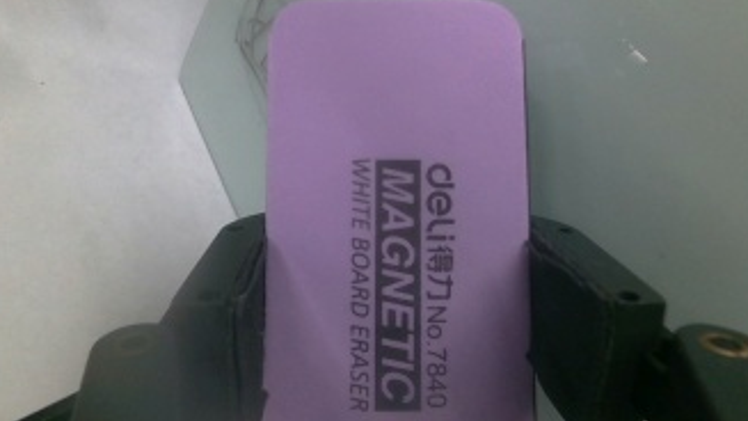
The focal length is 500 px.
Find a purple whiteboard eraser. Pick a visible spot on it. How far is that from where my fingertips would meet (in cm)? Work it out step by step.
Where the fingertips would meet: at (388, 250), depth ≈ 11.2 cm
Purple whiteboard eraser: at (399, 419), depth ≈ 8.4 cm
Ahead = object depth - fingertip depth = 8.4 - 11.2 = -2.8 cm
Right of the fingertips ≈ 0.0 cm
Down from the fingertips ≈ 2.7 cm
Straight-line distance = sqrt(ahead^2 + right^2 + down^2) = sqrt((-2.8)^2 + 0.0^2 + 2.7^2) = 3.9 cm
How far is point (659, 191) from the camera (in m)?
0.095
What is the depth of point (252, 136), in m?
0.198
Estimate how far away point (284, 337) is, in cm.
8.7
